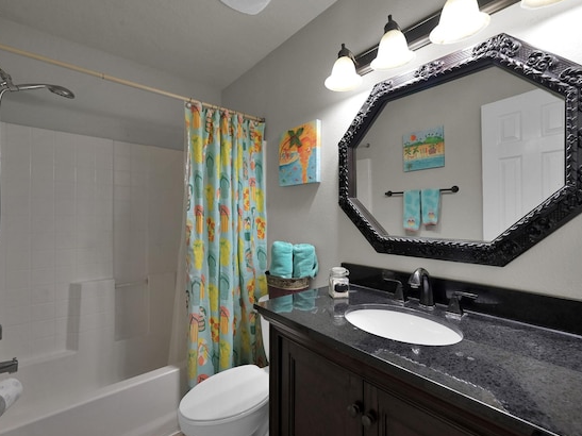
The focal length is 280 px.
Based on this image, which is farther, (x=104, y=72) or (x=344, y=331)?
(x=104, y=72)

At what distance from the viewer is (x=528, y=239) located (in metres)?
0.92

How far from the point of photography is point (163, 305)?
2.38 metres

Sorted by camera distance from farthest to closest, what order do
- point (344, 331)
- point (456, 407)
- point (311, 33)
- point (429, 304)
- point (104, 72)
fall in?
point (104, 72) > point (311, 33) > point (429, 304) > point (344, 331) > point (456, 407)

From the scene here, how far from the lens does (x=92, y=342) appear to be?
2040 millimetres

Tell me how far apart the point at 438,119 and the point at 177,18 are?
1.65 m

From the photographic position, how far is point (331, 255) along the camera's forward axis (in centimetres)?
162

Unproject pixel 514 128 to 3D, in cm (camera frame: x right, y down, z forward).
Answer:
(77, -31, 97)

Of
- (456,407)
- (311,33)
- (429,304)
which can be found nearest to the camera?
(456,407)

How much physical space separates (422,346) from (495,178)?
656 mm

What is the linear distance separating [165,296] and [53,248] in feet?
2.82

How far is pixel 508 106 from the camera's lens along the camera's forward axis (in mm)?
983

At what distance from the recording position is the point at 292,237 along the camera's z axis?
188 centimetres

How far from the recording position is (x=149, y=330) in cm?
231

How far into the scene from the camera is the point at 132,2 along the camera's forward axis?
1.63 meters

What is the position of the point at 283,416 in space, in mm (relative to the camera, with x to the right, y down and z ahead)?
(-29, 766, 1087)

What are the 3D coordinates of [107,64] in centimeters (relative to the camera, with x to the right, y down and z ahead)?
(-138, -116, 213)

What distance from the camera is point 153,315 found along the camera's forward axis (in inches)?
92.2

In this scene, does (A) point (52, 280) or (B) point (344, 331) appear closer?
(B) point (344, 331)

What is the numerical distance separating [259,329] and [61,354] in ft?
4.46

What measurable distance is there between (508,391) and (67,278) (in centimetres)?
248

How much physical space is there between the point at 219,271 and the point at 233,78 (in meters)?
1.69
